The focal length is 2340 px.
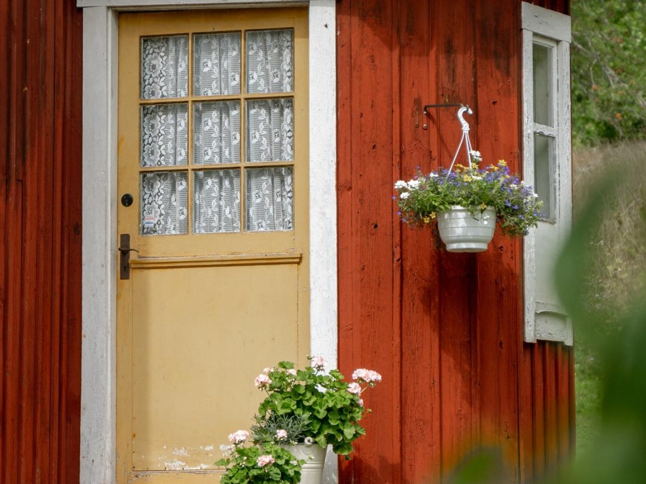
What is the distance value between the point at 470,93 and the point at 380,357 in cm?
122

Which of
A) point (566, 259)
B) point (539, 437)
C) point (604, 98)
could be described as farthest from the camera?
point (604, 98)

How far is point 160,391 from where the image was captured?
10.2m

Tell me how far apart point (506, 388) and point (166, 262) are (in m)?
1.59

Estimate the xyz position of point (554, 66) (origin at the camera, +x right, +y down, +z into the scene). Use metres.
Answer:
(1.06, -0.81, 10.76)

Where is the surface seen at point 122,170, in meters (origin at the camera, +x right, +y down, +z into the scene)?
(-0.89, -0.32, 10.41)

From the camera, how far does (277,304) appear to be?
10085 millimetres

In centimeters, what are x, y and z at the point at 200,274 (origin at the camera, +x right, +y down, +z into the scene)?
(-54, 14, 1021)

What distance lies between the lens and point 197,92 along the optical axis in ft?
34.1

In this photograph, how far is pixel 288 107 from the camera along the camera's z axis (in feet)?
33.7

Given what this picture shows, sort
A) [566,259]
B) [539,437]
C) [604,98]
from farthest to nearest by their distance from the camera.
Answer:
[604,98]
[539,437]
[566,259]

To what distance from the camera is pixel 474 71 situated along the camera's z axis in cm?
1008

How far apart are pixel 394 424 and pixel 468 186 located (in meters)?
1.09

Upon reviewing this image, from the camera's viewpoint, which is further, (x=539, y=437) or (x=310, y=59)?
(x=310, y=59)

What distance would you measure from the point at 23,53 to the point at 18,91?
0.59 ft

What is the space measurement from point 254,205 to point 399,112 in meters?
0.77

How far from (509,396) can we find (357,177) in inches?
44.8

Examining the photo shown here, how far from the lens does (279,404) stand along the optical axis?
357 inches

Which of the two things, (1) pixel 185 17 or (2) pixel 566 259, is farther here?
(1) pixel 185 17

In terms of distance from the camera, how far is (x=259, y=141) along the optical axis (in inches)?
403

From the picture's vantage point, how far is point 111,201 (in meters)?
10.3

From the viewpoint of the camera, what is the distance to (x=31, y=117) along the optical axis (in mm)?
9766
